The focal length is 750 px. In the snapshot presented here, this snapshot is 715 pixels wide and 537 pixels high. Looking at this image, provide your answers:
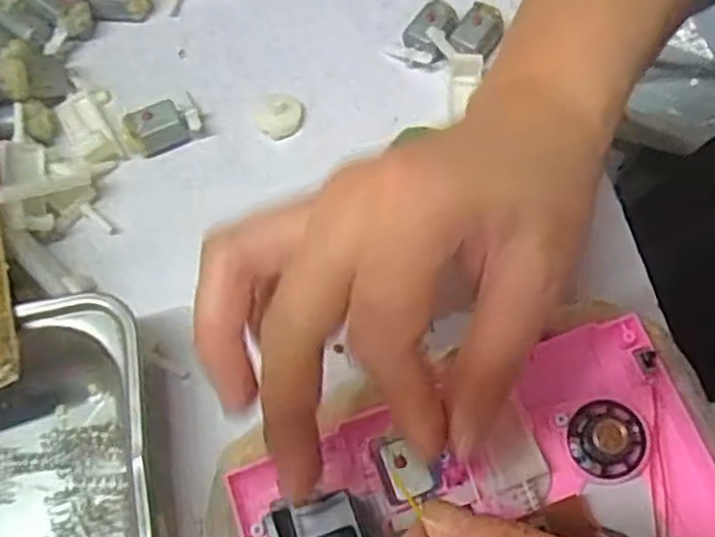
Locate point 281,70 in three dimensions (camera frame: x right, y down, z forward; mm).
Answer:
(-37, -98, 379)

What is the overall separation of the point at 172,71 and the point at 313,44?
7.2 cm

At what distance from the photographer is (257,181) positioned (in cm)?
36.2

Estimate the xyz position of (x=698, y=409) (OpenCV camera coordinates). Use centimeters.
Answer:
(12.6, 5.2, 26.6)

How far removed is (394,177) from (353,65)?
0.194 m

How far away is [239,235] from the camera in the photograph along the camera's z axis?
0.759 feet

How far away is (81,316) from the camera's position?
294 mm

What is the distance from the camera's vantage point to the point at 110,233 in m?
0.351

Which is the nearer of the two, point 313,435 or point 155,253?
point 313,435

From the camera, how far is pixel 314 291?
8.20 inches

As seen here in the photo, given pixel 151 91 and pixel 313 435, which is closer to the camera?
pixel 313 435

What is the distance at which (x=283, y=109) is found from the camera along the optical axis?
36.3 centimetres

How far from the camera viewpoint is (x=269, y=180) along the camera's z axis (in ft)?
1.188

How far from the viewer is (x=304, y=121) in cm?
36.8

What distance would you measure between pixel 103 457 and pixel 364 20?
243 mm

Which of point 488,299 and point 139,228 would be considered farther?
point 139,228

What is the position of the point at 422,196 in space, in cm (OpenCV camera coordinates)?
(1.8, -1.9, 19.9)

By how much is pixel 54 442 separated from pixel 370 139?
0.631ft

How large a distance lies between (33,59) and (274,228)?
0.666ft

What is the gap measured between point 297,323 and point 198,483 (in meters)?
0.132

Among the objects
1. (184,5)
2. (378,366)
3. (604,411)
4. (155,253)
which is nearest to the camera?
(378,366)

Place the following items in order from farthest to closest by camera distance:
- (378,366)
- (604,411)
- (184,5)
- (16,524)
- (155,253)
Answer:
(184,5)
(155,253)
(16,524)
(604,411)
(378,366)

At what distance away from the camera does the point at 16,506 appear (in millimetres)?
303
